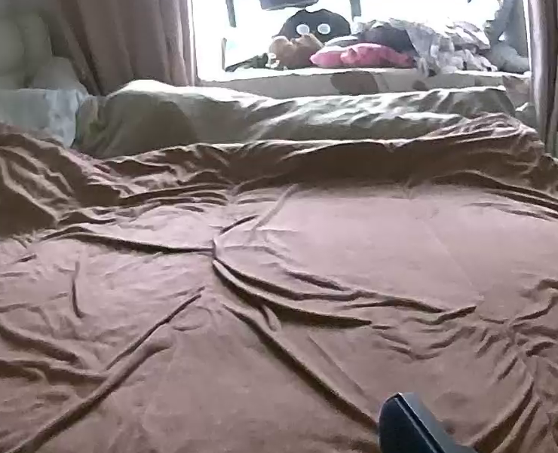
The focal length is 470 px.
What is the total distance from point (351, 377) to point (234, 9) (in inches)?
81.02

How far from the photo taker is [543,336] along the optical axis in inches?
15.95

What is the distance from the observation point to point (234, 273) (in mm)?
553

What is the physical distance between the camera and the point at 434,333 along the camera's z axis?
1.394 ft

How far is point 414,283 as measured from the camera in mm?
516

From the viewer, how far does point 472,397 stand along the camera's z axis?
340 millimetres

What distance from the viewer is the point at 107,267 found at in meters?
0.59

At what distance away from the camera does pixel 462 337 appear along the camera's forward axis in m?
0.42

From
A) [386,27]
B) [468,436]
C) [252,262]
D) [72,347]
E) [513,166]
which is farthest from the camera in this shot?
[386,27]

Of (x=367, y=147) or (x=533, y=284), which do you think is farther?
(x=367, y=147)

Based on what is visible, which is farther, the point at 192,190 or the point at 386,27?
the point at 386,27

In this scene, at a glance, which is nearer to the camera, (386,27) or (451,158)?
(451,158)

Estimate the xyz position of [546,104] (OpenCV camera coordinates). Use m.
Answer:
(0.964, -0.439, 1.464)

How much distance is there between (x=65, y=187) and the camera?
92.9 cm

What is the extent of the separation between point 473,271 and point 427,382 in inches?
8.51

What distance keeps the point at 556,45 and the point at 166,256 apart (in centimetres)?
159.6

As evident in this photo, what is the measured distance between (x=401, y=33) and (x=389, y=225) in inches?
51.45

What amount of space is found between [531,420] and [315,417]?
0.17 m

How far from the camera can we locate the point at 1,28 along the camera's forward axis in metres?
1.60

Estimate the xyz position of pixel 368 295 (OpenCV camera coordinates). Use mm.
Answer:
(96, 71, 497)

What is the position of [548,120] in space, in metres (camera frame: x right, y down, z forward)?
(0.972, -0.386, 1.473)

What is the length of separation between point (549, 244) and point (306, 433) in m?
0.47

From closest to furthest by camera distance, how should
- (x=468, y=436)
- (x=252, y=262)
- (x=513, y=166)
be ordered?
(x=468, y=436)
(x=252, y=262)
(x=513, y=166)
